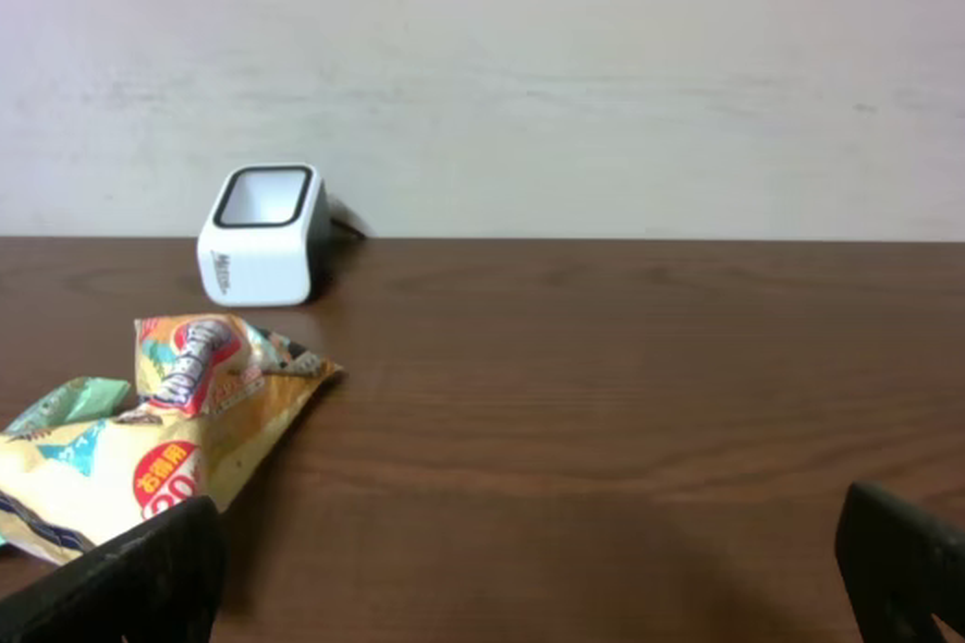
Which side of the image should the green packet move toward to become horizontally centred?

right

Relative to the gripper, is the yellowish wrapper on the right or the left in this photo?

left

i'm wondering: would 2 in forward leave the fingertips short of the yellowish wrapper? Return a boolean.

True

